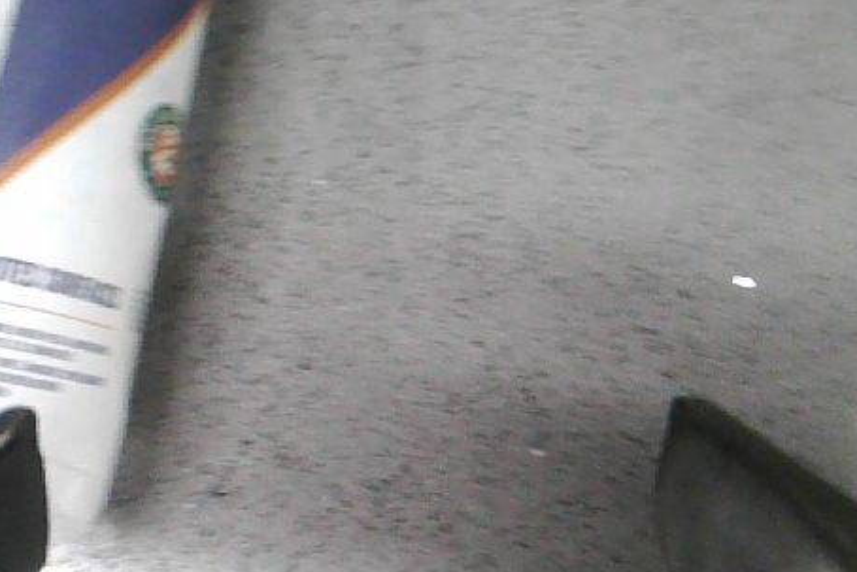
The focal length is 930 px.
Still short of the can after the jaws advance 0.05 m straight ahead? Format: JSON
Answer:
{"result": true}
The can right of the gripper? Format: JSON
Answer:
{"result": false}
